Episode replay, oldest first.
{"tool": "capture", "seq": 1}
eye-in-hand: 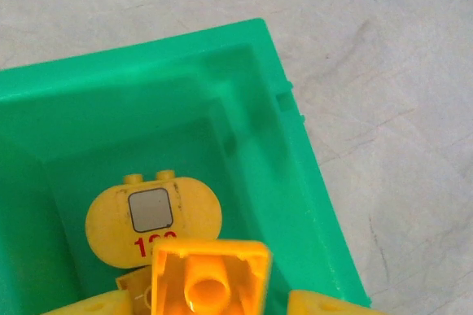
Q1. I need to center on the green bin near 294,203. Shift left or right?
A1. right

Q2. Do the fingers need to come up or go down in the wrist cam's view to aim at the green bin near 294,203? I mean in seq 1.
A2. up

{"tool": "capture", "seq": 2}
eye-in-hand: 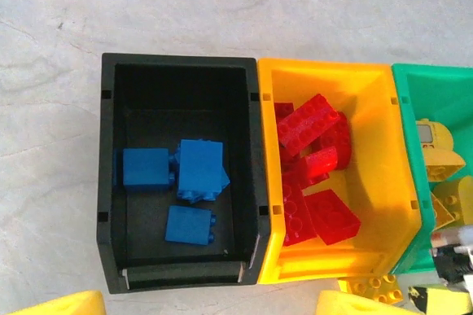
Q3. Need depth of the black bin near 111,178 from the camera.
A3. 22.0 cm

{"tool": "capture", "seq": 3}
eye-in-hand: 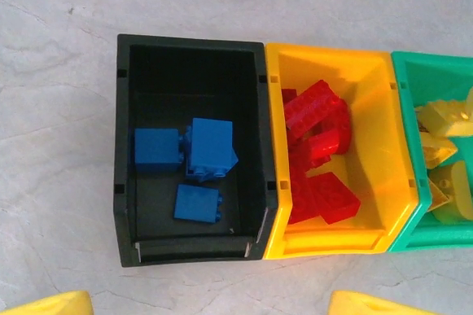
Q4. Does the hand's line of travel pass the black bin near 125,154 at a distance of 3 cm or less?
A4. no

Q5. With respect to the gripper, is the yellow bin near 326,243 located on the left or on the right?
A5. right

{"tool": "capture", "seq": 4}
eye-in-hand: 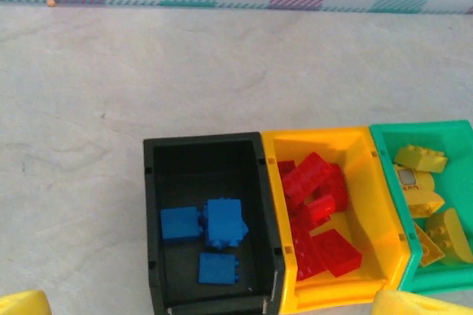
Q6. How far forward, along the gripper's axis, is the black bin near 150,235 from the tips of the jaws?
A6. 17.0 cm

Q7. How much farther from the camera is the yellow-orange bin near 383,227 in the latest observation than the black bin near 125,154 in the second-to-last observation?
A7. 8.9 cm

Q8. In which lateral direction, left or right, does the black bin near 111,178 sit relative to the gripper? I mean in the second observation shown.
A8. left

